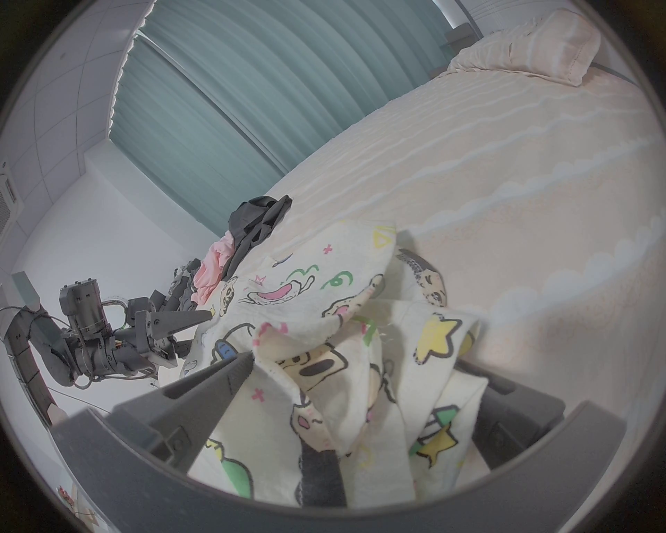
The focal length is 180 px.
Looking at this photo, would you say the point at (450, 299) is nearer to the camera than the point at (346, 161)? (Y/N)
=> Y
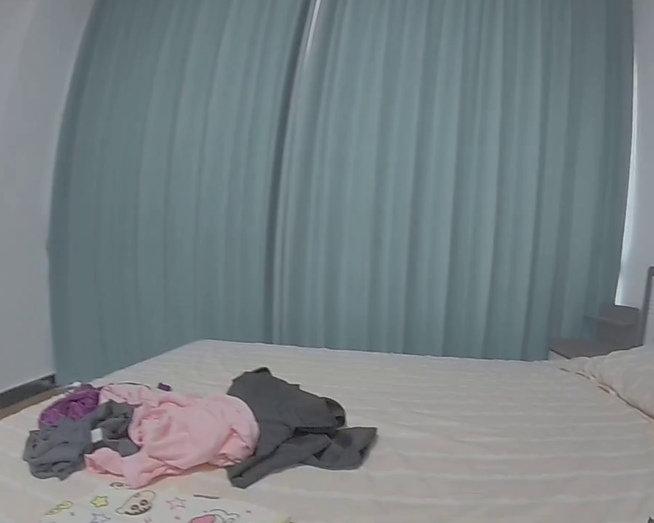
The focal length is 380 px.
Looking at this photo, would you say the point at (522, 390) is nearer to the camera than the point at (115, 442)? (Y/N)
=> N
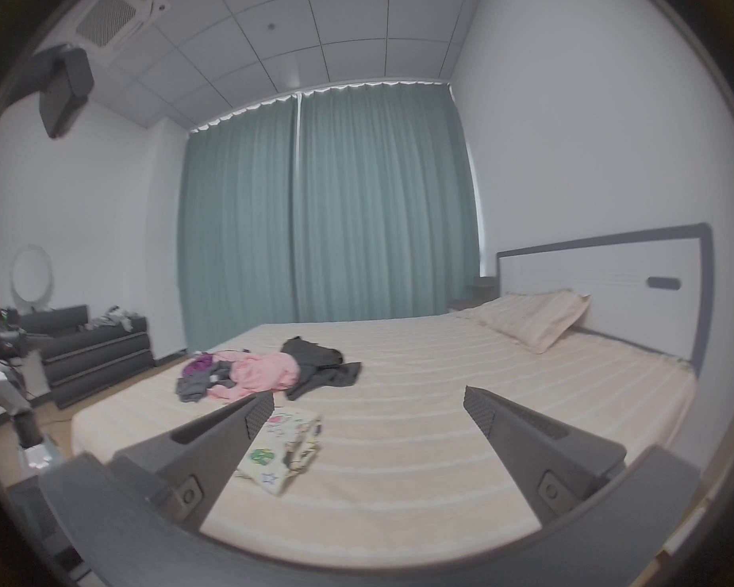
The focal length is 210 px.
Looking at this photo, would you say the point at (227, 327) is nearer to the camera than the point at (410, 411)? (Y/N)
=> N
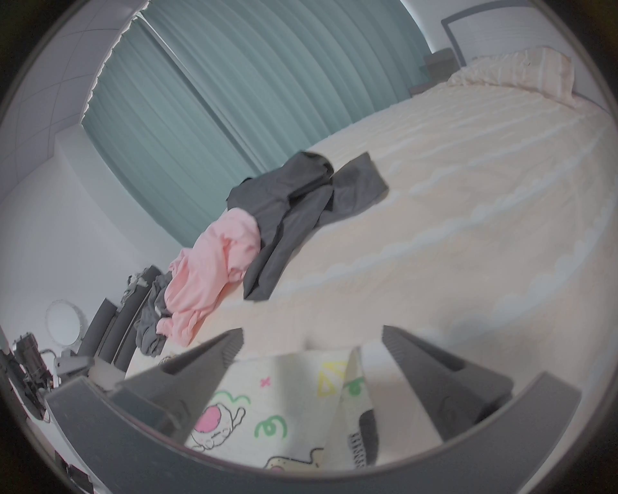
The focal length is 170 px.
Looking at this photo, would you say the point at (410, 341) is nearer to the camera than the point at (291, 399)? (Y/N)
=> Y
